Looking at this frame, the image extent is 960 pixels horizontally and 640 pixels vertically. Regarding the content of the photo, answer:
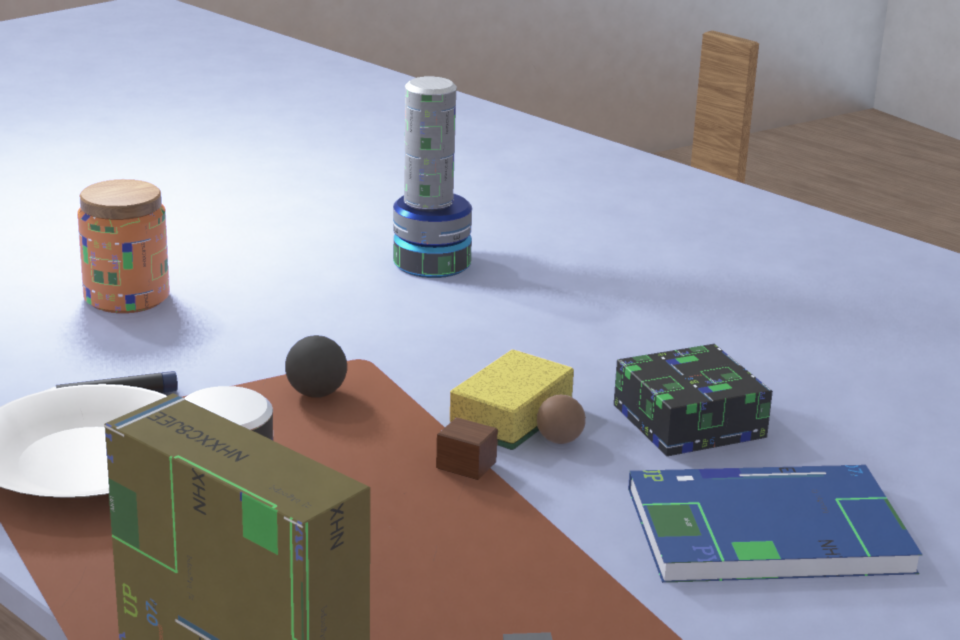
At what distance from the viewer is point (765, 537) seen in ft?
4.241

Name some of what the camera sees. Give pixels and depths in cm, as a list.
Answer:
- box (692, 399): 143.5 cm
- ball (316, 366): 148.3 cm

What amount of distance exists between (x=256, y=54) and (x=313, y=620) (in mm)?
1663

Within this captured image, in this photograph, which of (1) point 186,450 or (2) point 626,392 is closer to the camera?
(1) point 186,450

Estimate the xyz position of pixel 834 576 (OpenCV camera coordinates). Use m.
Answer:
(0.273, 0.197, 1.278)

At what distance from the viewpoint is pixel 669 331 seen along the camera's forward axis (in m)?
1.673

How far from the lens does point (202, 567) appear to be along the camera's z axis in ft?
3.378

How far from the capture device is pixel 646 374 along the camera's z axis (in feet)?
4.843

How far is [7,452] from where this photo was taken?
54.79 inches

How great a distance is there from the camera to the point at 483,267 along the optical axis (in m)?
1.806

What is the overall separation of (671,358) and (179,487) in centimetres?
60.9

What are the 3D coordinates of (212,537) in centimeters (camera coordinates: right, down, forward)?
(-16.3, 13.3, 101.3)

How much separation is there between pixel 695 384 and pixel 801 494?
0.155 m

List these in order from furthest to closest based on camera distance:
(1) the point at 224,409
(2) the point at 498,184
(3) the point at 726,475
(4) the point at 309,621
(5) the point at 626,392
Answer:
(2) the point at 498,184 → (5) the point at 626,392 → (3) the point at 726,475 → (1) the point at 224,409 → (4) the point at 309,621

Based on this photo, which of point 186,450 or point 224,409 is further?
point 224,409

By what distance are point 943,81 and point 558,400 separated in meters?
4.039

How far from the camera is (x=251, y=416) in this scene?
49.22 inches

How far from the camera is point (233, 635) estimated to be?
103.1 cm
